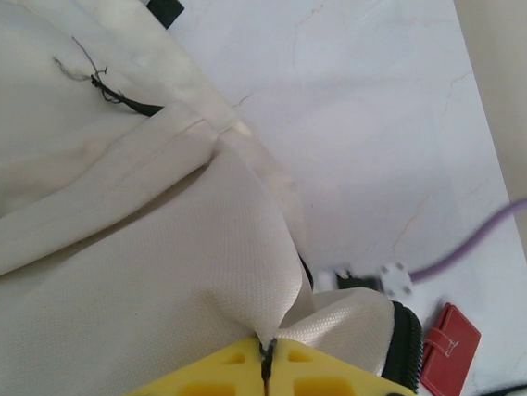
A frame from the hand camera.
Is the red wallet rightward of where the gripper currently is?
yes
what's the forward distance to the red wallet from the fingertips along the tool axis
about 265mm
